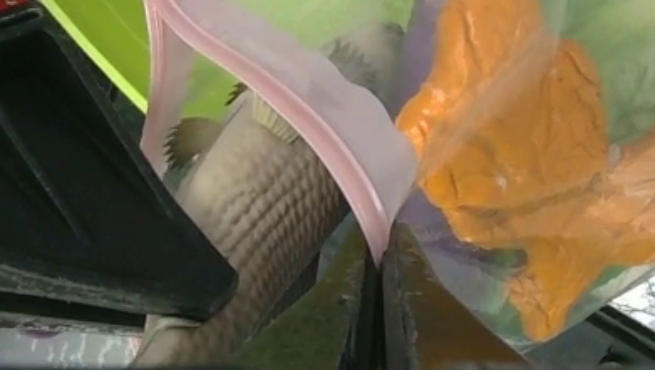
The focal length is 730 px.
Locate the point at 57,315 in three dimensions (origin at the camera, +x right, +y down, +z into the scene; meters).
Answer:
(-0.063, 0.030, 0.176)

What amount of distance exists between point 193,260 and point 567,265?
98 millimetres

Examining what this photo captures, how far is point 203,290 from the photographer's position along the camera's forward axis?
174 mm

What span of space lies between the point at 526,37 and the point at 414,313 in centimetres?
11.3

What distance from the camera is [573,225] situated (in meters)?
0.190

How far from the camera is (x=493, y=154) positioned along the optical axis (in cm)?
18.3

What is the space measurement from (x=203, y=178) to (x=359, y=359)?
12.4 centimetres

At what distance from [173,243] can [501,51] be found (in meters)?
0.093

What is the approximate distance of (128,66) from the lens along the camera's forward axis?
491 mm

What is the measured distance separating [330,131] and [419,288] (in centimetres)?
4.1

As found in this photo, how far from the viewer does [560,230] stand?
0.624 feet

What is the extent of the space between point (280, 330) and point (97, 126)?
0.107 m

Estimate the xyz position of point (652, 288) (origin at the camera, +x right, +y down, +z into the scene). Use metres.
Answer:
(0.188, 0.060, 0.409)

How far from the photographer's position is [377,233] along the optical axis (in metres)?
0.126

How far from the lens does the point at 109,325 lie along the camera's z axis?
18.2 cm

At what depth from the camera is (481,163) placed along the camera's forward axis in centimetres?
18.3

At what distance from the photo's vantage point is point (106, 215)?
0.172 metres

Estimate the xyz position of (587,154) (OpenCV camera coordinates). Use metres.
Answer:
(0.069, -0.008, 0.188)
